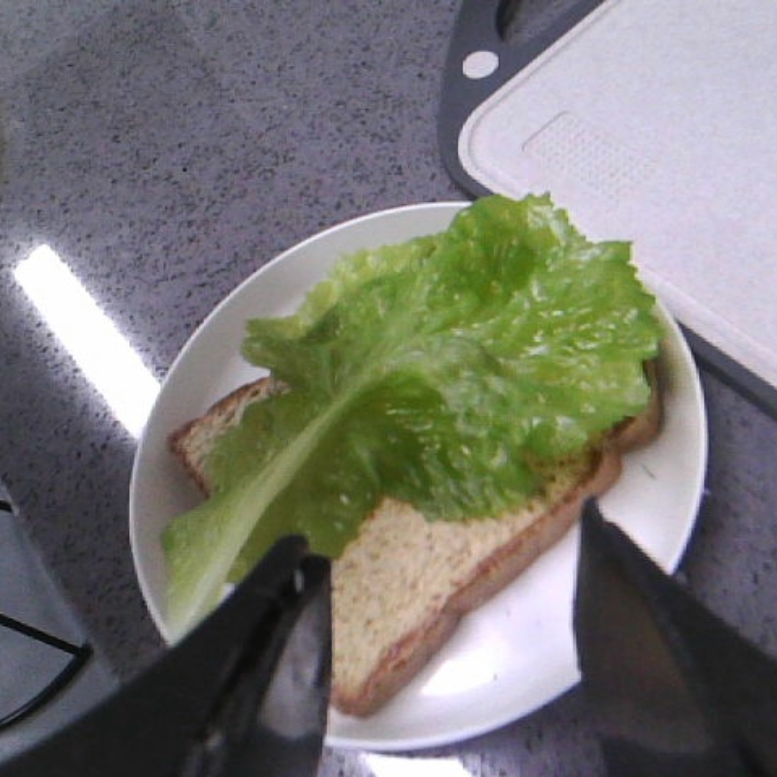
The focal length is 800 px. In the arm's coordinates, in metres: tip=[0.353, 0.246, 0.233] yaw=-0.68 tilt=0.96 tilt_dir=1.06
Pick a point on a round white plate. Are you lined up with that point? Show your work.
Round white plate: pixel (507, 662)
Going straight down, the gripper lands at: (559, 730)
Offset right in the picture ≈ -0.012 m
Offset up in the picture ≈ 0.018 m
Picture right, in the arm's axes = (cos(yaw), sin(yaw)) = (cos(-0.68), sin(-0.68)) = (0.778, -0.629)
Picture up, in the arm's axes = (-sin(yaw), cos(yaw)) = (0.629, 0.778)
Move = offset right × picture right + offset up × picture up = -0.012 × (0.778, -0.629) + 0.018 × (0.629, 0.778) = (0.002, 0.022) m
Goal = tip + move = (0.353, 0.246) + (0.002, 0.022) = (0.355, 0.268) m
Length of the move = √(0.002² + 0.022²) = 0.022 m
Lined up (within 0.02 m)? 0.022 ≥ 0.02, so no
